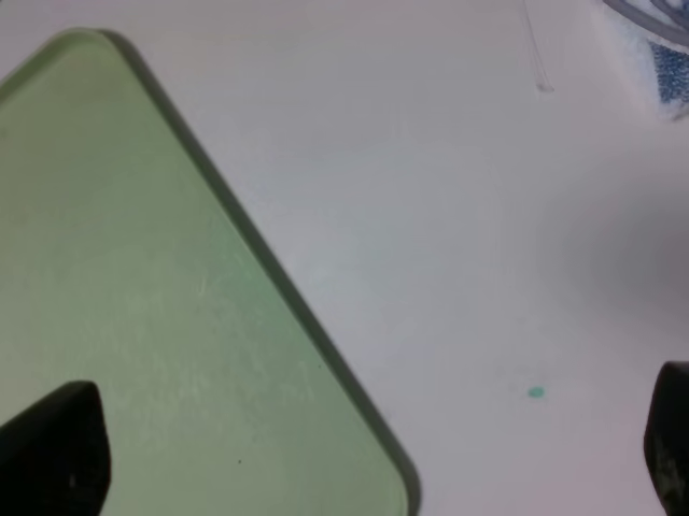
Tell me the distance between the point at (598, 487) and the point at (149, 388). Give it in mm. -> 275
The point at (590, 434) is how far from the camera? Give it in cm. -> 36.5
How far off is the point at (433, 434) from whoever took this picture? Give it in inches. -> 15.1
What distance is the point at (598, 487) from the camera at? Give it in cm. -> 36.4
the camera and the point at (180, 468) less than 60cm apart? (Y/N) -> Y
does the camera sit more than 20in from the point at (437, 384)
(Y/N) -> N
